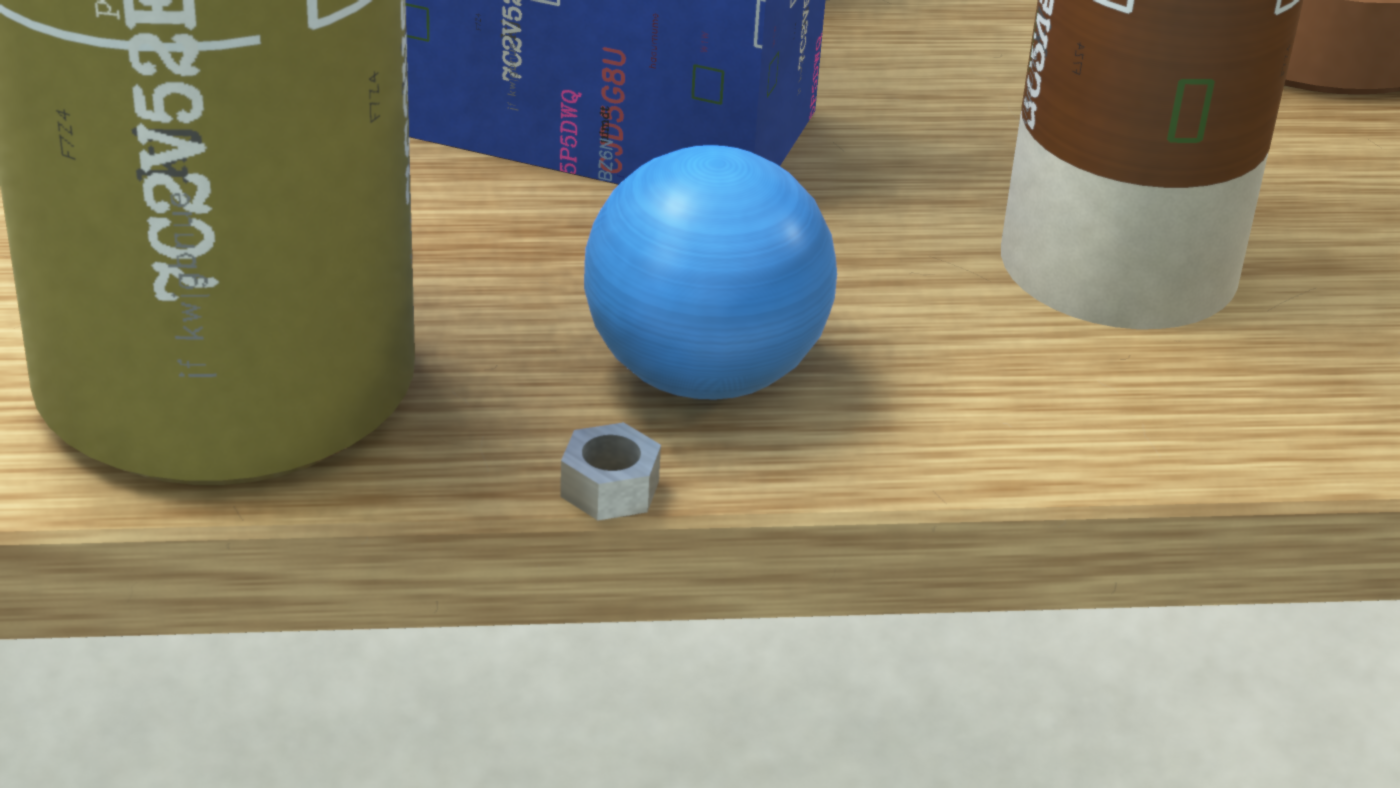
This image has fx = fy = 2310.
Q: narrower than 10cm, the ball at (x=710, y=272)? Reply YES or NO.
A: YES
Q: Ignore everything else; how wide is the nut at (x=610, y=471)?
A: 2.1cm
